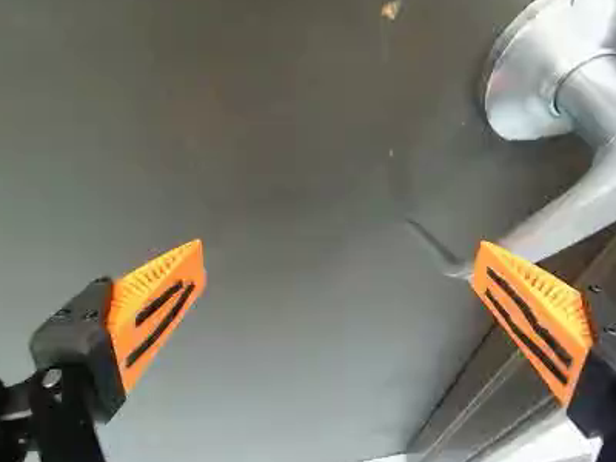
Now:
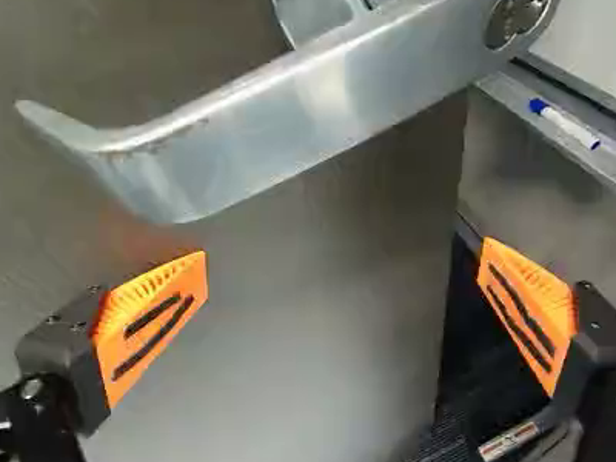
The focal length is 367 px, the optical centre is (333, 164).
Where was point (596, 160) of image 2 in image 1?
hidden
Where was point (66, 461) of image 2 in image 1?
on the gripper
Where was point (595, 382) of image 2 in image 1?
on the gripper
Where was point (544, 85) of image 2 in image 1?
hidden
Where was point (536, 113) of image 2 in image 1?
hidden
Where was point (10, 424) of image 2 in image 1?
on the gripper
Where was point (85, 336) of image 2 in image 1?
on the gripper
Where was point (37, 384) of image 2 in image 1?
on the gripper
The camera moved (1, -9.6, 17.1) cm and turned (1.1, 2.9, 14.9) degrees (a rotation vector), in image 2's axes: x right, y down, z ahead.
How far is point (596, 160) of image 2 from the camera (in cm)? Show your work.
Match in image 1: hidden, so can't triangulate
Depth ≈ 47.4 cm
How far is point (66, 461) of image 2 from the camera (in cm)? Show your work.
Match in image 1: it moves with the camera, so can't triangulate
Depth ≈ 8.3 cm
